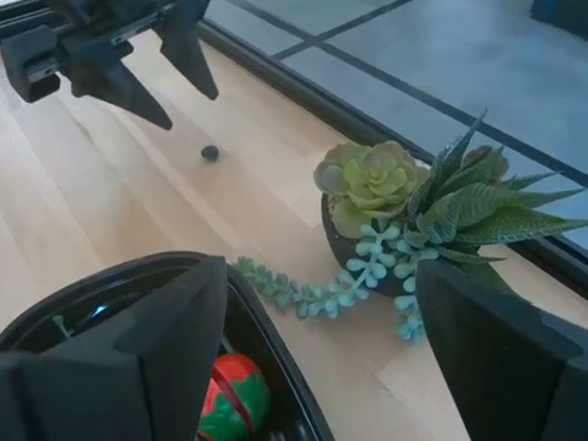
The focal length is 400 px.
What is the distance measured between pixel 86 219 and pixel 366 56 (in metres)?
2.007

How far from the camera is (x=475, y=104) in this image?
1787 millimetres

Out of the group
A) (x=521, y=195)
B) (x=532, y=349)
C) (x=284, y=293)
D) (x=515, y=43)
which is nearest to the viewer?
(x=532, y=349)

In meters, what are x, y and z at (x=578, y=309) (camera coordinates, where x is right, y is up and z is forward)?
(0.190, -0.059, 0.268)

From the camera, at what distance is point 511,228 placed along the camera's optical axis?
0.637ft

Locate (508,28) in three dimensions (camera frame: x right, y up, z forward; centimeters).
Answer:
(118.8, 106.0, 221.2)

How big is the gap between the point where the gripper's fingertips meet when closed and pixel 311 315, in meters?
0.155

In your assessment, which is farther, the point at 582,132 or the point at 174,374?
the point at 582,132

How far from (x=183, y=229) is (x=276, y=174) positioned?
0.311 ft

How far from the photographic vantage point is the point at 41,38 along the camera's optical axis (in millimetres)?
262

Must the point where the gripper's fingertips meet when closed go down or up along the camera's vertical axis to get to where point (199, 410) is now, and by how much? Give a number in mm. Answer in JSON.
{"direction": "down", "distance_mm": 25}

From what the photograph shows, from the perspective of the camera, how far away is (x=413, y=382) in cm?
24.0

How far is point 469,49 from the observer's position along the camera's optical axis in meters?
2.088

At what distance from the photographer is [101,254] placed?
302mm

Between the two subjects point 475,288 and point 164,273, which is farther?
point 164,273

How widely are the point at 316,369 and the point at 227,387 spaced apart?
0.068 meters

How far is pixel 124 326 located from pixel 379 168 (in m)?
0.200

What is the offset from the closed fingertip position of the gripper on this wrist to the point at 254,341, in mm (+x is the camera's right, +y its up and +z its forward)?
(-30, -49, 113)

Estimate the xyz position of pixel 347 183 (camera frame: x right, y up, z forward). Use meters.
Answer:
(0.032, 0.023, 0.243)

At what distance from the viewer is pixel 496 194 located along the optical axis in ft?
0.613

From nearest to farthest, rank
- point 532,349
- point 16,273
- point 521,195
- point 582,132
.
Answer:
point 532,349, point 521,195, point 16,273, point 582,132

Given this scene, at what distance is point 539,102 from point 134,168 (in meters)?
1.949

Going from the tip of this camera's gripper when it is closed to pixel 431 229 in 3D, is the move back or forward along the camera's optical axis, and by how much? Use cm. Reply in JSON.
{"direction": "forward", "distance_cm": 9.3}

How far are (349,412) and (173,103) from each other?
34.6cm

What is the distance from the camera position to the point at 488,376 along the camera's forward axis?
0.250ft

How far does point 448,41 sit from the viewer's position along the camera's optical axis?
214.7 centimetres

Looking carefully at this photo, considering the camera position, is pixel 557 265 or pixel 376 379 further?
pixel 557 265
